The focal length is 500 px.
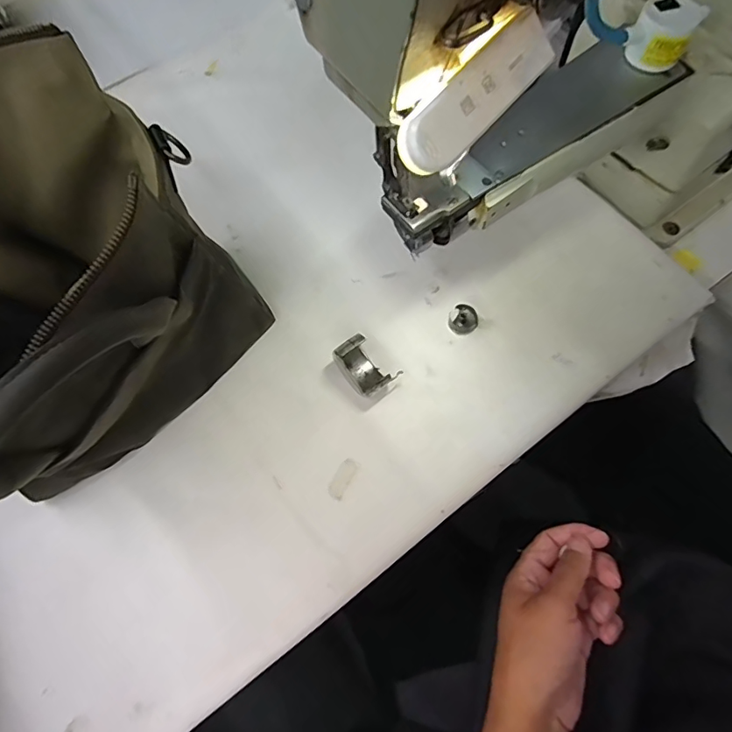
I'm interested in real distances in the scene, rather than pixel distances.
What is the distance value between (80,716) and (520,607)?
308 millimetres

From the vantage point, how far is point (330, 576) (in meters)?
0.36

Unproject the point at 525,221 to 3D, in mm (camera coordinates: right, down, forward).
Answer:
(150, -135, 468)

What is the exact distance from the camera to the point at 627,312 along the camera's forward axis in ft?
1.39

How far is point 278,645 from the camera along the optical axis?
13.16 inches

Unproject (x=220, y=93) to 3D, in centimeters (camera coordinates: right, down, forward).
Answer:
(-16.4, -30.7, 56.3)

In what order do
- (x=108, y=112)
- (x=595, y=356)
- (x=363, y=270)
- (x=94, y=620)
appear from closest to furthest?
(x=108, y=112) < (x=94, y=620) < (x=595, y=356) < (x=363, y=270)

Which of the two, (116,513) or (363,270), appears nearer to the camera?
(116,513)

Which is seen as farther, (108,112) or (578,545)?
(578,545)

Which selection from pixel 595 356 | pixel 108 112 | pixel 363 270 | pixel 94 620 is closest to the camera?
pixel 108 112

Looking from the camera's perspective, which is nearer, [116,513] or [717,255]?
[116,513]

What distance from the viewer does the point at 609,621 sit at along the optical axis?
35.4cm

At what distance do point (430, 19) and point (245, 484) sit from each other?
322 mm

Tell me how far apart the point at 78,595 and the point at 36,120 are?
326mm

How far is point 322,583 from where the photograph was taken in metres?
0.36

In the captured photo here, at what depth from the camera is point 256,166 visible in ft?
1.69

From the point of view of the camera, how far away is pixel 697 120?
370 mm

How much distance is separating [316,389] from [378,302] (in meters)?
0.10

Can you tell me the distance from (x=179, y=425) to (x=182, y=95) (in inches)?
16.21

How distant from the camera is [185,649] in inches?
13.49

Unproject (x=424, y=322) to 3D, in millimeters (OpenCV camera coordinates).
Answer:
(51, -38, 438)

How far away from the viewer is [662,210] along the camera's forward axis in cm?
44.8

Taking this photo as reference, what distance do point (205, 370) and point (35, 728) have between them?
26.4 cm
